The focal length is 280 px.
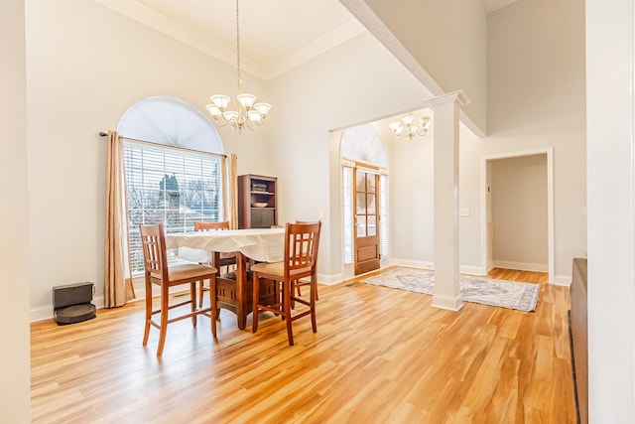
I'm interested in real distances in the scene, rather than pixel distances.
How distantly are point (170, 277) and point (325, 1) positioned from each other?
387 cm

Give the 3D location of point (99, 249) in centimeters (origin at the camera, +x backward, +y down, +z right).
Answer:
(-341, 46, -264)

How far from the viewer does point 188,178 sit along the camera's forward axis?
172 inches

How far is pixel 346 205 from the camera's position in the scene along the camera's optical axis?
4.91 meters

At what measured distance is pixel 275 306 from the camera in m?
2.95

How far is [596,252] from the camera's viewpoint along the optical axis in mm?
637

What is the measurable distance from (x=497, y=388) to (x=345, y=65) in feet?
14.3

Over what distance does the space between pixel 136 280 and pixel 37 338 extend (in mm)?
1206

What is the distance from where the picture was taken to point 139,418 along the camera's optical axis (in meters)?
1.54

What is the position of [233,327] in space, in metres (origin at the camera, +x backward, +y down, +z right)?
(-2.77, 1.13, -0.82)

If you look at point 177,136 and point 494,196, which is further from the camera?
point 494,196

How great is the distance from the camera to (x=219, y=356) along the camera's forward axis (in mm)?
2182

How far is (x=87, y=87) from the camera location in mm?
3342

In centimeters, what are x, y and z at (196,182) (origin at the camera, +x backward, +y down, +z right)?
(-448, -47, -191)

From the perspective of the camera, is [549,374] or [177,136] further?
[177,136]

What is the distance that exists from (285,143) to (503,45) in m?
4.03

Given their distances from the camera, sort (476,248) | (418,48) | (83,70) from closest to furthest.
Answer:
(418,48) → (83,70) → (476,248)

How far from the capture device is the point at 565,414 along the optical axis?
5.05ft

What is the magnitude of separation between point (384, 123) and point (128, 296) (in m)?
5.35

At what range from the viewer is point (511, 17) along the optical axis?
15.3ft

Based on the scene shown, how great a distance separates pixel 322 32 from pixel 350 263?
12.4 feet

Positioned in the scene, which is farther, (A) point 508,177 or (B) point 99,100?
(A) point 508,177

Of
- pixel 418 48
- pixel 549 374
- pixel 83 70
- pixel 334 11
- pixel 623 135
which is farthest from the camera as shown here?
pixel 334 11
